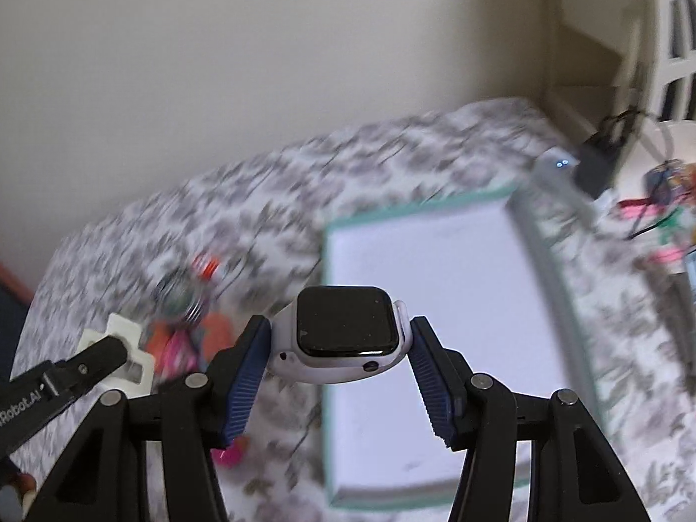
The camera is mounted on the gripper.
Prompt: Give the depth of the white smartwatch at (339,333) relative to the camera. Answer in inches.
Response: 4.0in

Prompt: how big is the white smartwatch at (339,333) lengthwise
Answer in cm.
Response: 5.1cm

